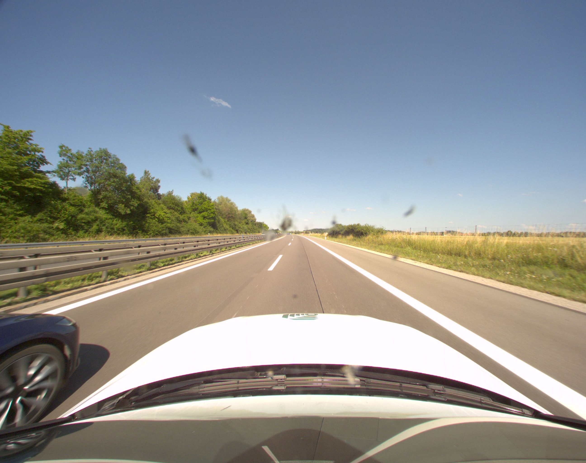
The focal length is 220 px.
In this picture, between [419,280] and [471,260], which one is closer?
[419,280]

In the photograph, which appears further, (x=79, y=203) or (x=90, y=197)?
(x=90, y=197)

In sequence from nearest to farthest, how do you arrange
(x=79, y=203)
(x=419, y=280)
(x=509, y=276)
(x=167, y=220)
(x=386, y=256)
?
(x=419, y=280) < (x=509, y=276) < (x=386, y=256) < (x=79, y=203) < (x=167, y=220)

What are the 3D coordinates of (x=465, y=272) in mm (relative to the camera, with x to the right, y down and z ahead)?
(6600, 1628, 8611)

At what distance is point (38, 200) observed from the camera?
22.5 m

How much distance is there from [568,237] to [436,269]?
14.4 ft

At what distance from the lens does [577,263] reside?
22.9 ft

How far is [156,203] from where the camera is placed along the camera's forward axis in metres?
41.9

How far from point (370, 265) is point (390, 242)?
1223cm

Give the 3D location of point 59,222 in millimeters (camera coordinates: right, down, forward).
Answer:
(-24255, -757, 22348)

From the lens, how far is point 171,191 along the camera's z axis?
5282cm

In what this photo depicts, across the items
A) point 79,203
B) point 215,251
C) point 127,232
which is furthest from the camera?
point 127,232

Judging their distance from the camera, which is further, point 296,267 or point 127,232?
point 127,232

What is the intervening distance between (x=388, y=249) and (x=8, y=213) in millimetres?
33209

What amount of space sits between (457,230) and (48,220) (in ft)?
117

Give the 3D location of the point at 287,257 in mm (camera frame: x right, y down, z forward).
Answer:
(-588, 1636, 13319)

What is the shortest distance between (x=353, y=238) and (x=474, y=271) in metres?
26.9

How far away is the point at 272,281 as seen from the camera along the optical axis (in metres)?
6.83

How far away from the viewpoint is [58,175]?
25981 mm

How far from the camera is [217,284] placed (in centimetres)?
649

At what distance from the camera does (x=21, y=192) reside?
20.6m

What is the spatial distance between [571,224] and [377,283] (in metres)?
8.82

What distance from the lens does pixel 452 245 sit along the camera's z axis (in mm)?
12922
